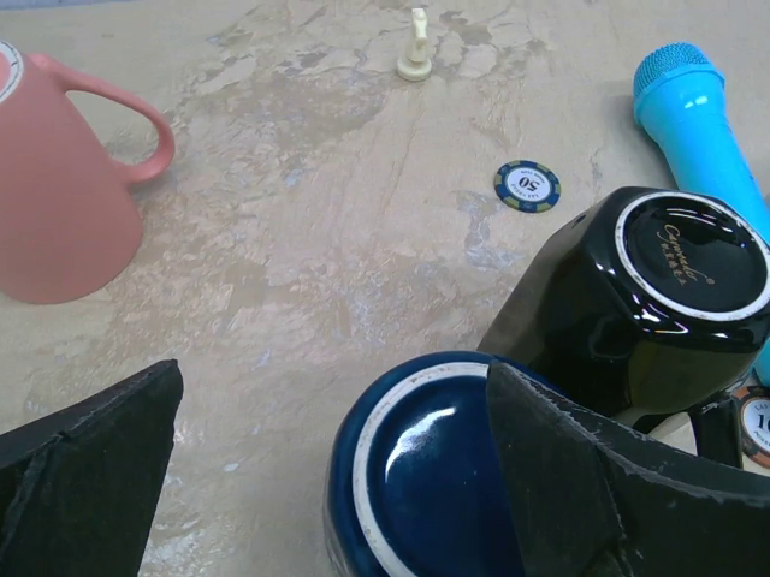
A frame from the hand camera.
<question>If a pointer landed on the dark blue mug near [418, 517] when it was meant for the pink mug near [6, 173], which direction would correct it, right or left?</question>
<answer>left</answer>
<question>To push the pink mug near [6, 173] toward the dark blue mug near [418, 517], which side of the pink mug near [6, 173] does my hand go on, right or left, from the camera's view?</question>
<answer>left</answer>
